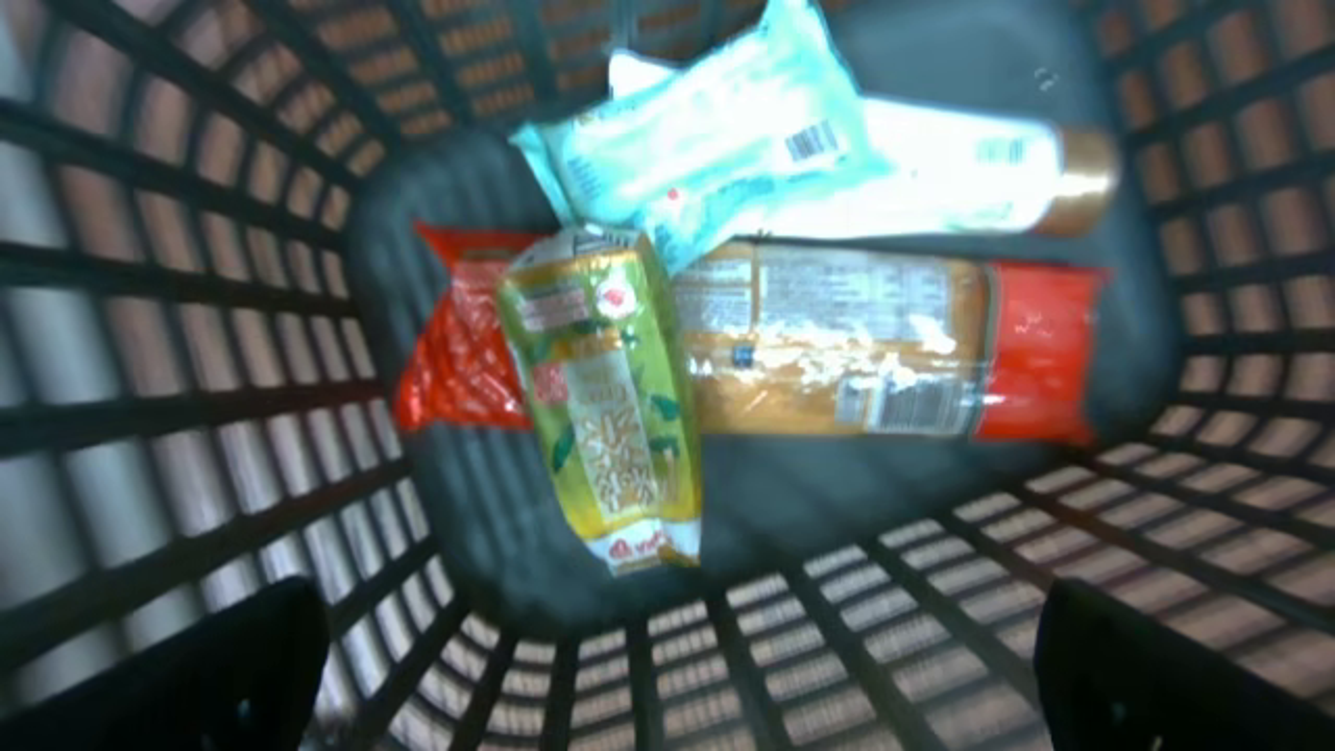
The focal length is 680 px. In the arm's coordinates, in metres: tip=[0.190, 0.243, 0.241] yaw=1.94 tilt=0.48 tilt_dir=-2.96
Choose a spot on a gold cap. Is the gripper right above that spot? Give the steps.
Gold cap: at (1091, 170)
Where the gripper would land: (625, 472)
Gap right in the image ≈ 0.193 m
Gap up in the image ≈ 0.124 m
Image right, in the arm's axes = (cos(yaw), sin(yaw)) = (cos(1.94), sin(1.94)) = (-0.361, 0.933)
Image up, in the arm's axes = (-sin(yaw), cos(yaw)) = (-0.933, -0.361)
Move = gap right × image right + gap up × image up = 0.193 × (-0.361, 0.933) + 0.124 × (-0.933, -0.361) = (-0.185, 0.135) m
New position = tip + move = (0.190, 0.243) + (-0.185, 0.135) = (0.005, 0.378) m
Distance to move = √((-0.185)² + 0.135²) = 0.229 m
Lined up (within 0.02 m)? 0.229 ≥ 0.02, so no
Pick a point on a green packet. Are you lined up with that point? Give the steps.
Green packet: at (587, 305)
Where the gripper would land: (625, 472)
Gap right in the image ≈ -0.015 m
Gap up in the image ≈ 0.061 m
Image right, in the arm's axes = (cos(yaw), sin(yaw)) = (cos(1.94), sin(1.94)) = (-0.361, 0.933)
Image up, in the arm's axes = (-sin(yaw), cos(yaw)) = (-0.933, -0.361)
Move = gap right × image right + gap up × image up = -0.015 × (-0.361, 0.933) + 0.061 × (-0.933, -0.361) = (-0.051, -0.036) m
New position = tip + move = (0.190, 0.243) + (-0.051, -0.036) = (0.139, 0.207) m
Distance to move = √((-0.051)² + (-0.036)²) = 0.062 m
Lined up (within 0.02 m)? 0.062 ≥ 0.02, so no
